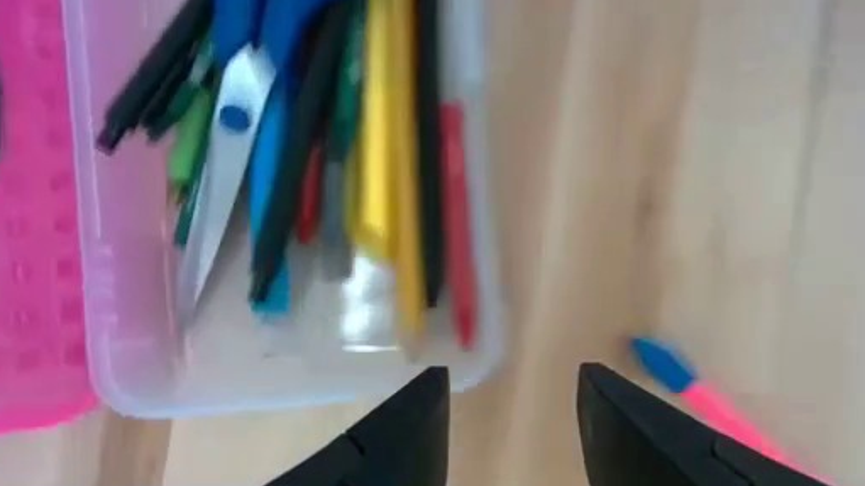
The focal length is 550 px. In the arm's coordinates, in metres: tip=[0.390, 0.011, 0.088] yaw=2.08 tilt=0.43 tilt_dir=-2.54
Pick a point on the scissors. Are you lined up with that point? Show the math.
Scissors: pixel (263, 17)
Spot straight below the gripper: (507, 369)
Offset right in the image ≈ -0.079 m
Offset up in the image ≈ 0.115 m
Image right, in the arm's axes = (cos(yaw), sin(yaw)) = (cos(2.08), sin(2.08)) = (-0.487, 0.873)
Image up, in the arm's axes = (-sin(yaw), cos(yaw)) = (-0.873, -0.487)
Move = offset right · image right + offset up · image up = -0.079 · (-0.487, 0.873) + 0.115 · (-0.873, -0.487) = (-0.062, -0.125) m
Target = tip + move = (0.390, 0.011) + (-0.062, -0.125) = (0.328, -0.114) m
Distance to move = √((-0.062)² + (-0.125)²) = 0.140 m
Lined up (within 0.02 m)? 0.140 ≥ 0.02, so no
